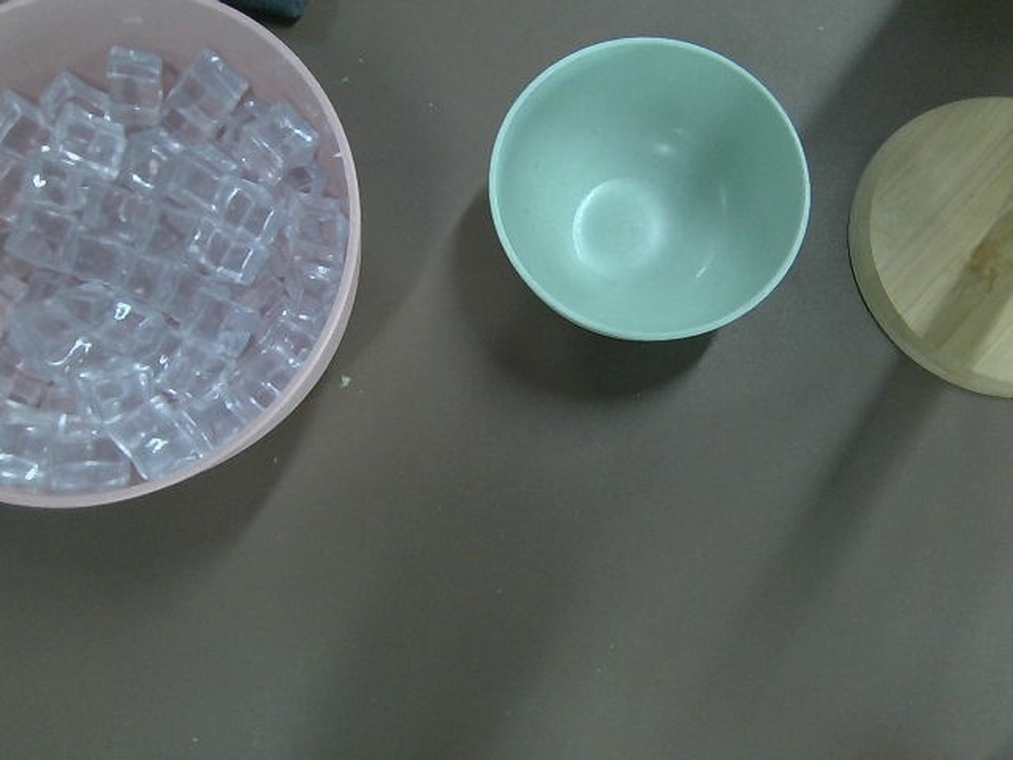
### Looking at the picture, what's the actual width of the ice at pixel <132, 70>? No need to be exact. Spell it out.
Two centimetres.

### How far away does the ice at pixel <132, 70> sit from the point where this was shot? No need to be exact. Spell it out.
Thirty-one centimetres.

